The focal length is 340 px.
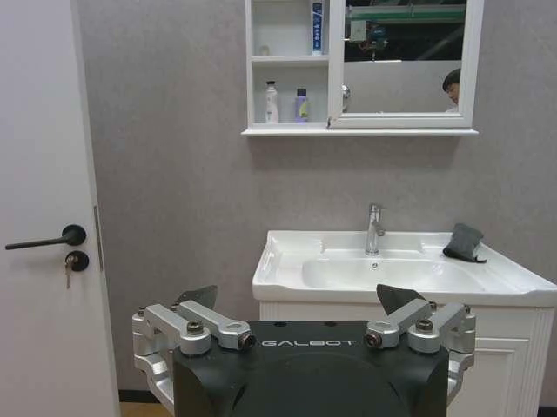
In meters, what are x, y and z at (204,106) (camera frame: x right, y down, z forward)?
(-0.267, -0.377, 1.207)

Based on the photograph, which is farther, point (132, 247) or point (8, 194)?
point (132, 247)

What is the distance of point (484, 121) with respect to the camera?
1177 millimetres

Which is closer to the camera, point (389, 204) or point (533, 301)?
point (533, 301)

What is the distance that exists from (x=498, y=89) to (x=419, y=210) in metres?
0.484

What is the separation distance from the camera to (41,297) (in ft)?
2.585

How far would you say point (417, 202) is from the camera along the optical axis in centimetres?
124.6

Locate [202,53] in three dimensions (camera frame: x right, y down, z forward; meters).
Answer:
(-0.266, -0.548, 1.170)

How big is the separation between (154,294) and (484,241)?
1.281m

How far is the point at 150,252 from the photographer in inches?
52.37

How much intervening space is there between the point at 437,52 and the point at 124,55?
3.430ft

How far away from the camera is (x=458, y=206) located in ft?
4.073

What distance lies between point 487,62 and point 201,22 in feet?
3.187

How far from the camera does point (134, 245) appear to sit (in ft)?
4.353

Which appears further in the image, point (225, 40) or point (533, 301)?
point (225, 40)

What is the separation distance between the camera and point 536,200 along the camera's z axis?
1.223 metres

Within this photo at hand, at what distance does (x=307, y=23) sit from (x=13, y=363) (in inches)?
49.54

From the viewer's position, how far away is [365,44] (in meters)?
1.089

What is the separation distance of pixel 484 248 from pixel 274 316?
771mm

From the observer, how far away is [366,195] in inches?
49.21

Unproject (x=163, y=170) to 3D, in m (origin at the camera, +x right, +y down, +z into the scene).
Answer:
(-0.430, -0.156, 1.261)
